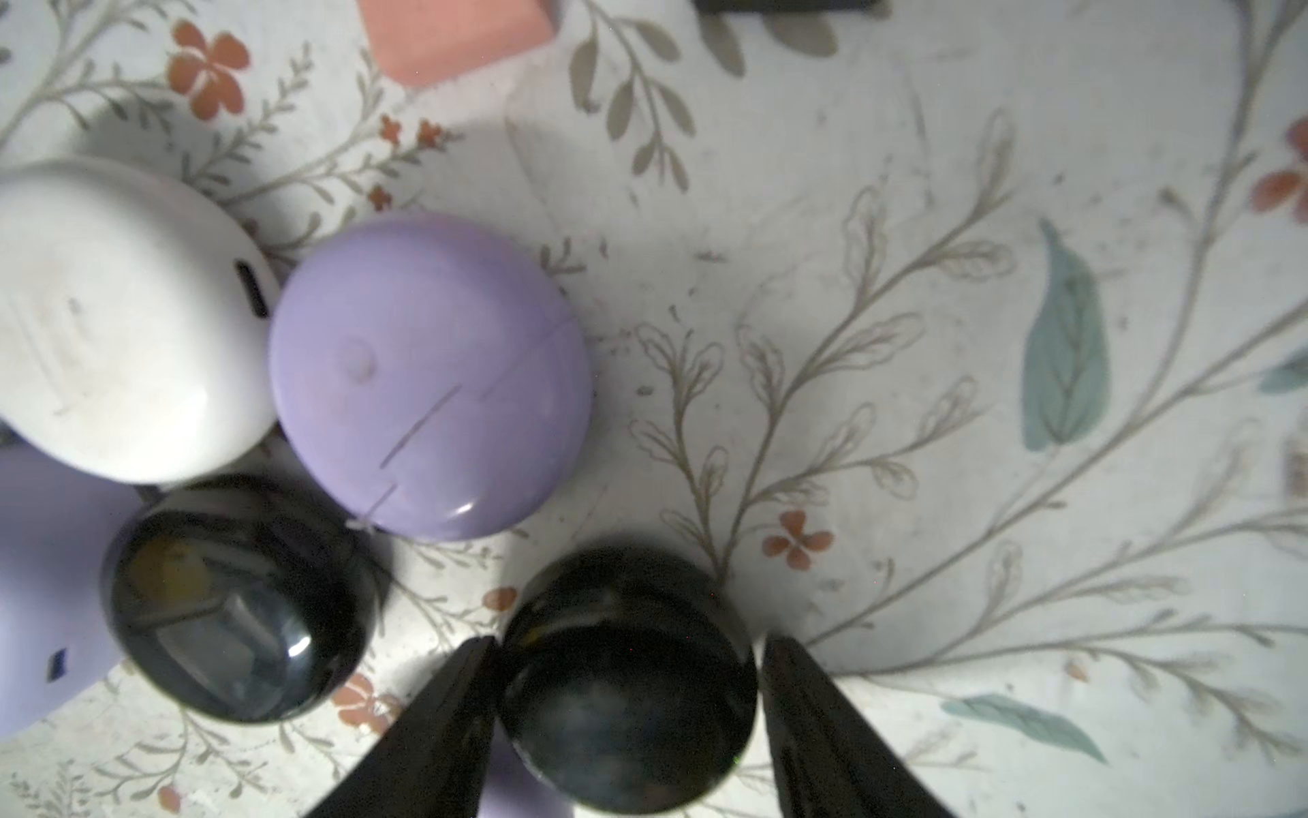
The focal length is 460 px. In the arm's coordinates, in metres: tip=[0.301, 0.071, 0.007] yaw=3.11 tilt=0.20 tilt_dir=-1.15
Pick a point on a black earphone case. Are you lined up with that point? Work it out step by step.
Black earphone case: at (627, 700)
Going straight down, the gripper lands at: (637, 662)
Gap right in the picture ≈ 0.000 m
Gap up in the picture ≈ 0.009 m (measured parallel to the ground, though from here the point appears below the landing spot)
Picture right, in the arm's axes = (cos(yaw), sin(yaw)) = (cos(3.11), sin(3.11)) = (-1.000, 0.032)
Picture up, in the arm's axes = (-sin(yaw), cos(yaw)) = (-0.032, -1.000)
Move = gap right × picture right + gap up × picture up = 0.000 × (-1.000, 0.032) + 0.009 × (-0.032, -1.000) = (0.000, -0.009) m
Target = tip + move = (0.301, 0.071) + (0.000, -0.009) = (0.301, 0.062) m
Length of the move = √(0.000² + (-0.009)²) = 0.009 m
Lined up (within 0.02 m)? 0.009 < 0.02, so yes
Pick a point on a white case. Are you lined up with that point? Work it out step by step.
White case: at (119, 317)
Going straight down, the gripper lands at: (637, 662)
Gap right in the picture ≈ -0.075 m
Gap up in the picture ≈ 0.068 m
Picture right, in the arm's axes = (cos(yaw), sin(yaw)) = (cos(3.11), sin(3.11)) = (-1.000, 0.032)
Picture up, in the arm's axes = (-sin(yaw), cos(yaw)) = (-0.032, -1.000)
Move = gap right × picture right + gap up × picture up = -0.075 × (-1.000, 0.032) + 0.068 × (-0.032, -1.000) = (0.073, -0.070) m
Target = tip + move = (0.301, 0.071) + (0.073, -0.070) = (0.374, 0.001) m
Length of the move = √(0.073² + (-0.070)²) = 0.101 m
Lined up (within 0.02 m)? 0.101 ≥ 0.02, so no
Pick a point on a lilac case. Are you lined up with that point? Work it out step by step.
Lilac case: at (432, 375)
Going straight down, the gripper lands at: (637, 662)
Gap right in the picture ≈ -0.027 m
Gap up in the picture ≈ 0.061 m
Picture right, in the arm's axes = (cos(yaw), sin(yaw)) = (cos(3.11), sin(3.11)) = (-1.000, 0.032)
Picture up, in the arm's axes = (-sin(yaw), cos(yaw)) = (-0.032, -1.000)
Move = gap right × picture right + gap up × picture up = -0.027 × (-1.000, 0.032) + 0.061 × (-0.032, -1.000) = (0.025, -0.062) m
Target = tip + move = (0.301, 0.071) + (0.025, -0.062) = (0.326, 0.009) m
Length of the move = √(0.025² + (-0.062)²) = 0.067 m
Lined up (within 0.02 m)? 0.067 ≥ 0.02, so no
